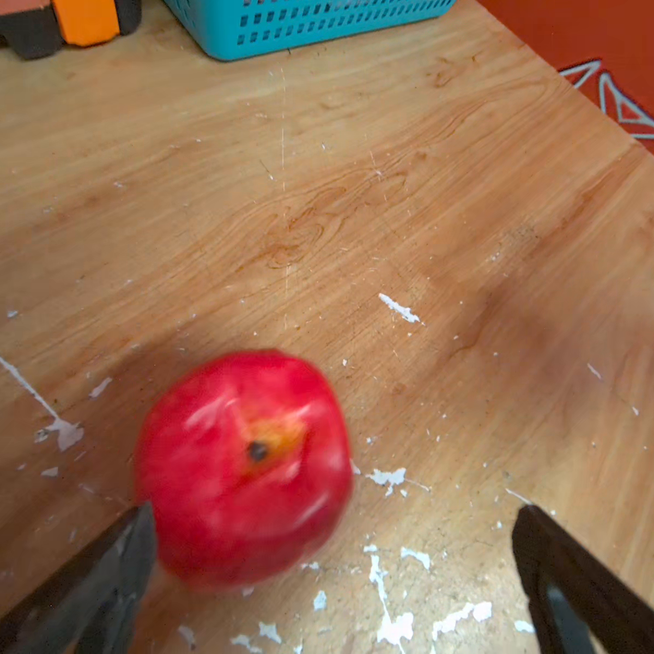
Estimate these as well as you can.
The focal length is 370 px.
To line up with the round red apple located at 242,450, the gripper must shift left.
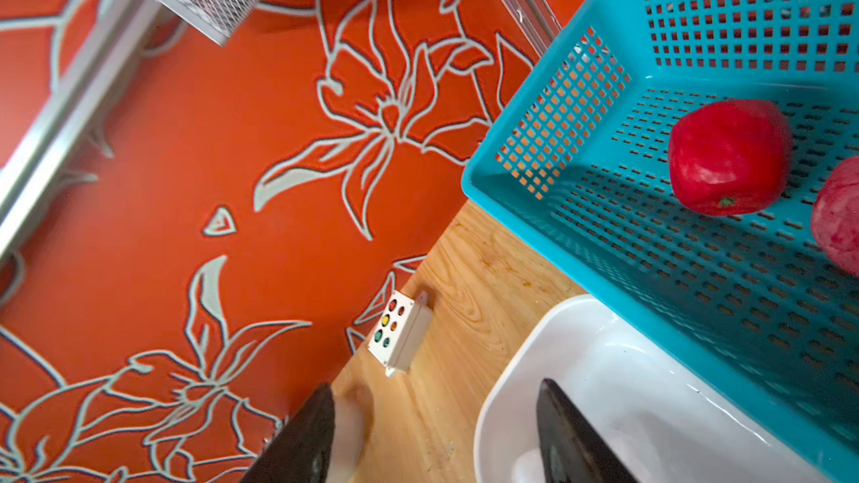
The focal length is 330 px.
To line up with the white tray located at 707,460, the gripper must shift right.
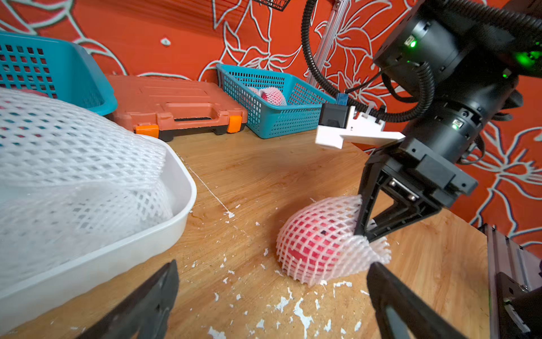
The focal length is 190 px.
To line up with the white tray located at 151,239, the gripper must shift left.
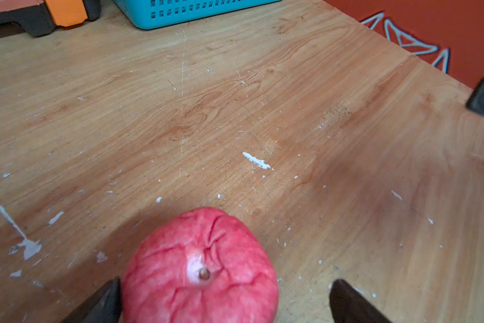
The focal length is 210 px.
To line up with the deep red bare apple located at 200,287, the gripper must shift left.
